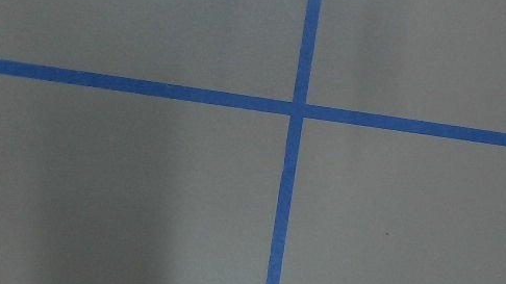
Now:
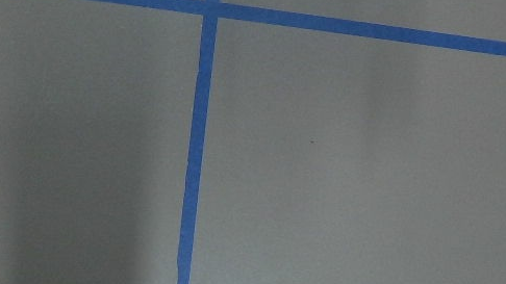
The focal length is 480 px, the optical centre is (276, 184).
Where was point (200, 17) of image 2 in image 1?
[288, 117]
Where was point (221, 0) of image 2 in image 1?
[306, 102]
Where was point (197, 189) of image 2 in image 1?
[279, 277]
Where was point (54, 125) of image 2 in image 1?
[149, 216]
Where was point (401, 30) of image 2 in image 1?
[472, 130]
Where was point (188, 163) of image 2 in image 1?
[272, 252]
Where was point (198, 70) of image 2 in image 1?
[284, 165]
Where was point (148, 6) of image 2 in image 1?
[239, 106]
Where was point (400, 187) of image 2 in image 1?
[467, 276]
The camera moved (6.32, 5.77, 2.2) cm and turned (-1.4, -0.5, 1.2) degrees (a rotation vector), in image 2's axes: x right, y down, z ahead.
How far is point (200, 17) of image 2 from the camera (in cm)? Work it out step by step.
Same point in image 1: (288, 117)
Lens distortion: small
Corrected for the turn = (288, 117) rotated by (1.4, 0.5, -1.2) degrees = (291, 105)
Disparity in x = 291 - 200 = 91 px
Pixels from centre = 291 - 276 = 15 px
Depth = (focal length * move right - pixels from centre * move ahead) / disparity = (480 * 6.32 - 15 * 2.2) / 91 = (3033.6 - 33) / 91 = 3000.6 / 91 = 33.0 cm
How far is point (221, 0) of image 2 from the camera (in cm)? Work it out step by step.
Same point in image 1: (306, 102)
Lens distortion: small
Corrected for the turn = (306, 102) rotated by (1.4, 0.5, -1.2) degrees = (308, 89)
Disparity in y = 89 - 0 = 89 px
Pixels from centre = 89 - 184 = -95 px
Depth = (focal length * move down - pixels from centre * move ahead) / disparity = (480 * 5.77 - (-95) * 2.2) / 89 = (2769.6 - (-209)) / 89 = 2978.6 / 89 = 33.5 cm
